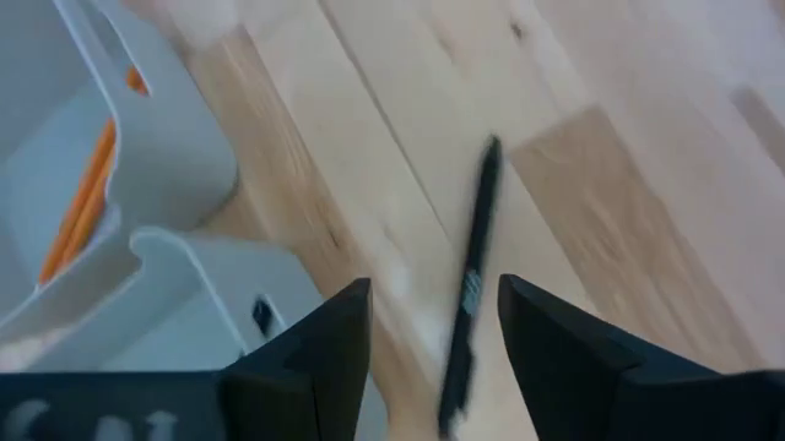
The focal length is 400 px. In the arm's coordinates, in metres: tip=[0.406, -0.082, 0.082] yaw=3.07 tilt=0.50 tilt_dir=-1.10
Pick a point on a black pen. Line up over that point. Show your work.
Black pen: at (476, 245)
Where the gripper would land: (466, 276)
Offset right in the picture ~ 0.005 m
Offset up in the picture ~ 0.014 m
Picture right, in the arm's axes = (cos(yaw), sin(yaw)) = (cos(3.07), sin(3.07)) = (-0.997, 0.072)
Picture up, in the arm's axes = (-sin(yaw), cos(yaw)) = (-0.072, -0.997)
Move = offset right * picture right + offset up * picture up = 0.005 * (-0.997, 0.072) + 0.014 * (-0.072, -0.997) = (-0.006, -0.014) m
Goal = tip + move = (0.406, -0.082) + (-0.006, -0.014) = (0.400, -0.096) m
Length of the move = sqrt((-0.006)**2 + (-0.014)**2) = 0.015 m
Lined up before the move (within 0.02 m)? 0.015 < 0.02, so yes
